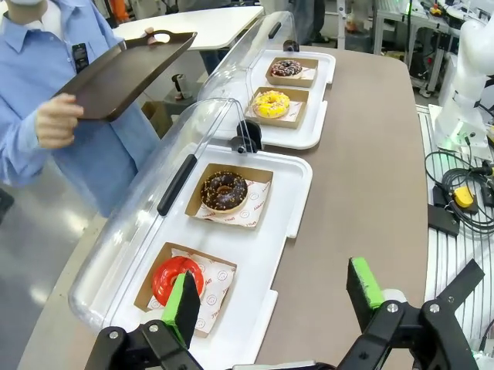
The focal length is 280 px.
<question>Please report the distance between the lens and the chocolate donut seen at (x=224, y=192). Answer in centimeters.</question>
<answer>I'd estimate 53.4 cm.</answer>
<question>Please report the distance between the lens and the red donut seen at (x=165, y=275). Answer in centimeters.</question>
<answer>I'd estimate 43.7 cm.</answer>
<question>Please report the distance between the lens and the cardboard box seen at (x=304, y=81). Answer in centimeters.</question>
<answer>I'd estimate 73.3 cm.</answer>
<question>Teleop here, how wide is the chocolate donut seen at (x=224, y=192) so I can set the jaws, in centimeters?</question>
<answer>About 9.0 cm across.</answer>
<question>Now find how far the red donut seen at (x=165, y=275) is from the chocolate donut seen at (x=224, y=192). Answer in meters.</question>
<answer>About 0.192 m.</answer>
